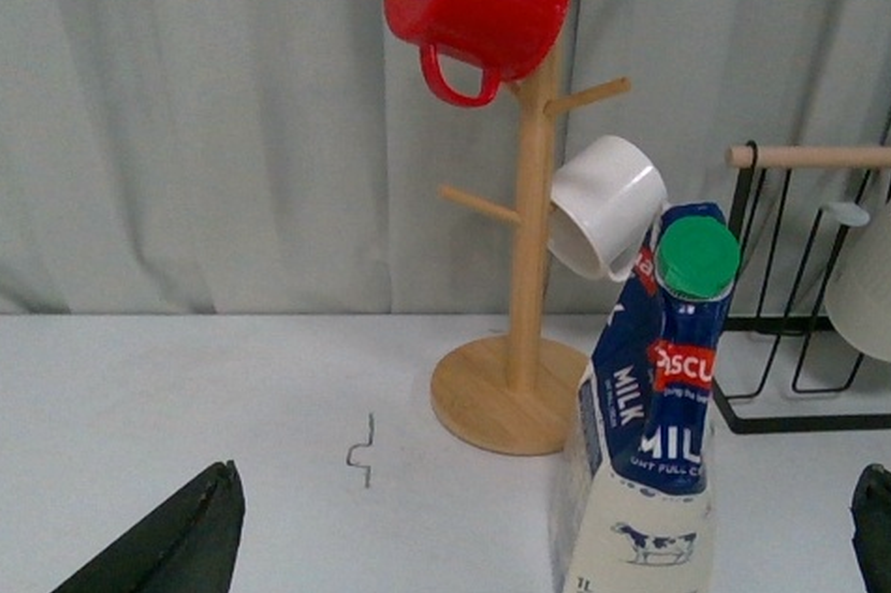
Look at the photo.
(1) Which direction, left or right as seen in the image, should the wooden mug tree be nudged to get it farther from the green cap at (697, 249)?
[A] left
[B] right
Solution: [A]
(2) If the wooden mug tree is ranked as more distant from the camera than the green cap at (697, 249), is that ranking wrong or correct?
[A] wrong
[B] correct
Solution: [B]
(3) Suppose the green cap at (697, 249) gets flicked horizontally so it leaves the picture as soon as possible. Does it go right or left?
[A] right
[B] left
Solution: [A]
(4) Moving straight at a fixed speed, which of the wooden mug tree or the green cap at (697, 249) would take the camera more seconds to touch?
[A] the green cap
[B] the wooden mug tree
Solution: [B]
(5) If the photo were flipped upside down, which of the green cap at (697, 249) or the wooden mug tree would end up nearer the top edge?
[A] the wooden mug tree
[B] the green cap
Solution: [A]
